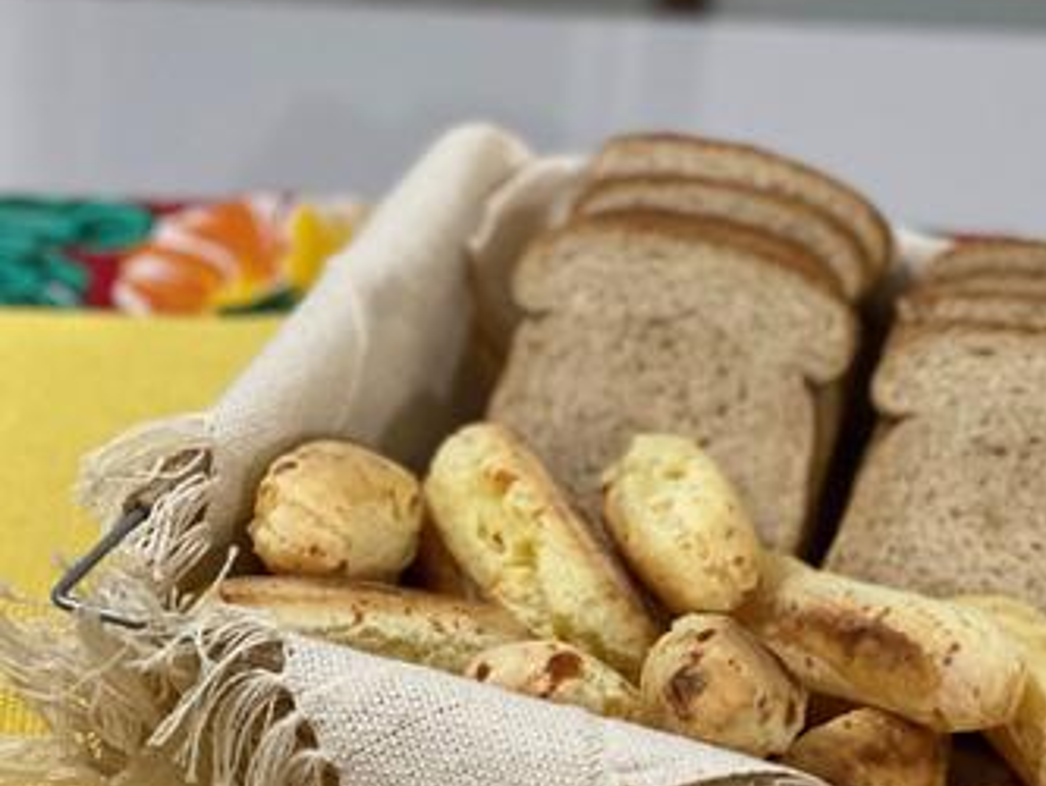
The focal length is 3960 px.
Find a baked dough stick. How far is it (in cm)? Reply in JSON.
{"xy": [375, 617], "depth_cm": 107.0}
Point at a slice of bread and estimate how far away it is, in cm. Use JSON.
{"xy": [1035, 517], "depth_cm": 117.8}
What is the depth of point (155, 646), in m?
1.050
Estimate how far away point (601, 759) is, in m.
1.008
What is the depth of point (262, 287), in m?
1.447
